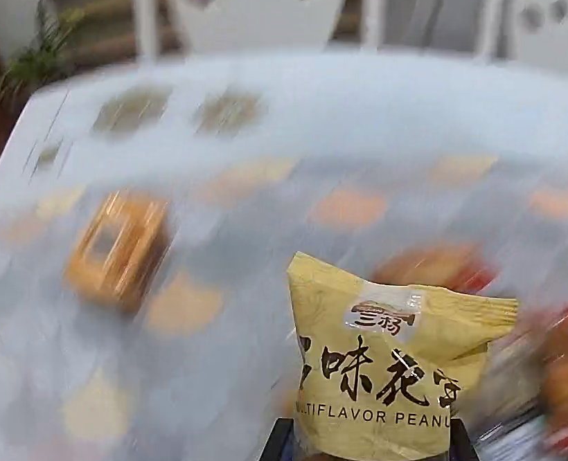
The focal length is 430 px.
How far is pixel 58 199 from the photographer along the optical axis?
14.73 inches

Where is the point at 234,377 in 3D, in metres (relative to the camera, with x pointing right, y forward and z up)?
(-0.035, 0.267, -0.094)

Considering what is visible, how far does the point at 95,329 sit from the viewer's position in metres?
0.290

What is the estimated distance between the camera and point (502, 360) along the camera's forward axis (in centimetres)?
22.3

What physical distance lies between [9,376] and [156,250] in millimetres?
158

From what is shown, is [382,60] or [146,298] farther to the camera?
[382,60]

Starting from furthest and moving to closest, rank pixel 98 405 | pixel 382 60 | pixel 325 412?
pixel 382 60
pixel 98 405
pixel 325 412

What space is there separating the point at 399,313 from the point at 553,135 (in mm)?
444

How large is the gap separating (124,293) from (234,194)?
0.124 metres

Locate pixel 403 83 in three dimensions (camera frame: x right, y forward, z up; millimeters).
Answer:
(130, 465, 177)

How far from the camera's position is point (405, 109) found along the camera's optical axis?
43.5cm

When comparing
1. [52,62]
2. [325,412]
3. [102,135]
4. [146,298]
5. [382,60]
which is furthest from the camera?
[52,62]

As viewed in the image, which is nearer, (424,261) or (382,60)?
(424,261)

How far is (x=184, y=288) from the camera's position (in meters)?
0.305

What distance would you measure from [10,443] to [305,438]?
274 mm

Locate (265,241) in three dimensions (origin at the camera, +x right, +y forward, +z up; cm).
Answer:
(-1.4, 32.4, -0.8)

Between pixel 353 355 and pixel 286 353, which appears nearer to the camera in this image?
pixel 353 355

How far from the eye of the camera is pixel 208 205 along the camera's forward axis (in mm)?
347

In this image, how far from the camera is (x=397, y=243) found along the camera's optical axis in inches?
12.58

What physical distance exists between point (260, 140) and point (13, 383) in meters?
0.303

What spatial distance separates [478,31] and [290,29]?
0.957 ft

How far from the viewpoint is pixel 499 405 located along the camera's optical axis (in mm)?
225

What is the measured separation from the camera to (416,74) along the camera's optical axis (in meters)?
0.478
